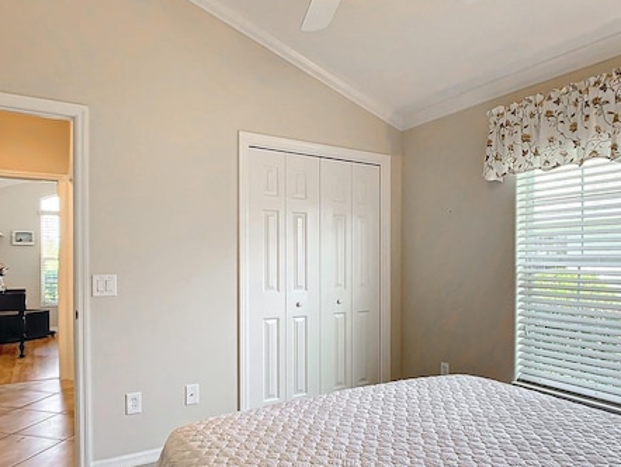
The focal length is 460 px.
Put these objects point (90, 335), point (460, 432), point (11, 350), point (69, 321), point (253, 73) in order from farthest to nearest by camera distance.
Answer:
1. point (11, 350)
2. point (69, 321)
3. point (253, 73)
4. point (90, 335)
5. point (460, 432)

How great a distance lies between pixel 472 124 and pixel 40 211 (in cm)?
761

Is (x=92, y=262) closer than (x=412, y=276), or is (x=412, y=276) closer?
(x=92, y=262)

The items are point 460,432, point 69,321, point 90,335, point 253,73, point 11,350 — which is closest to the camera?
point 460,432

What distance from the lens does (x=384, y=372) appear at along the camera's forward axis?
12.2ft

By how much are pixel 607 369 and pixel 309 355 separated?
187 centimetres

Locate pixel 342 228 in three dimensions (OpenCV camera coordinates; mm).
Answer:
(247, -35, 3578)

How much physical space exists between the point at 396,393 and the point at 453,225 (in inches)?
65.7

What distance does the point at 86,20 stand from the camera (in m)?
2.65

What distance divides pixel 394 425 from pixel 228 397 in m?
1.69

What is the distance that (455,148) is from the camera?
3.32 m

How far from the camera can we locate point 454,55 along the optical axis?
2.91 metres

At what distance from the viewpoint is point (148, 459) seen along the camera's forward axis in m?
2.74

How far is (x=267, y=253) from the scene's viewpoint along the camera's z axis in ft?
10.6

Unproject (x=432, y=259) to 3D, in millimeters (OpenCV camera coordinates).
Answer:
(924, 200, 3495)

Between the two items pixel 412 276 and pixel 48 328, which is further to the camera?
pixel 48 328

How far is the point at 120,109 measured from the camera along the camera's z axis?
8.94 ft

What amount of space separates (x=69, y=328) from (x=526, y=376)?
4.19 m

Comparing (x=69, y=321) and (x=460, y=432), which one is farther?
(x=69, y=321)

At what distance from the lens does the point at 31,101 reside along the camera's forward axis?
2.49 metres

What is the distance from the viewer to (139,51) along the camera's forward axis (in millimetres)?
2797

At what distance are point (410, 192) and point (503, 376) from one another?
1.55m

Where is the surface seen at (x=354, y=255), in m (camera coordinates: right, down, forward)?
(0.35, 0.17, 3.63)
